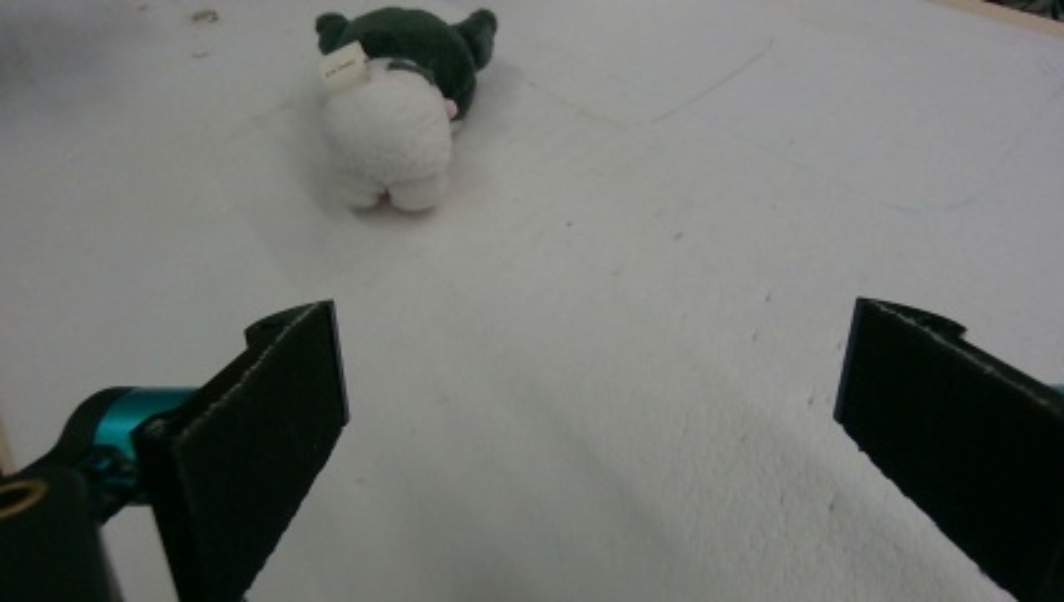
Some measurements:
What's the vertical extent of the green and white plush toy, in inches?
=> 2.4 inches
